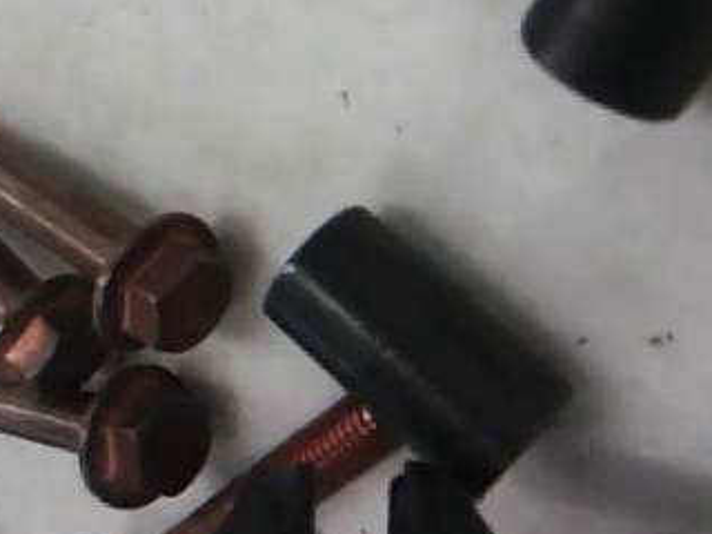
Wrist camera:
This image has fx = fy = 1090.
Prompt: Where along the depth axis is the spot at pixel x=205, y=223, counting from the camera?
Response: Roughly 14.9cm.

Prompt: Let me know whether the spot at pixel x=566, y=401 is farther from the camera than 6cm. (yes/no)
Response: yes

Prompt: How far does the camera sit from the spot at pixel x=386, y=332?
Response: The spot at pixel x=386, y=332 sits about 12.0cm away.

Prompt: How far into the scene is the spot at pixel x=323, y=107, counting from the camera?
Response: Roughly 13.7cm.

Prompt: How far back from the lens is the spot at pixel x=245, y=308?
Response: Around 15.3cm.

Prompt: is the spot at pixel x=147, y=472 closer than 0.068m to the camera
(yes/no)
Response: no

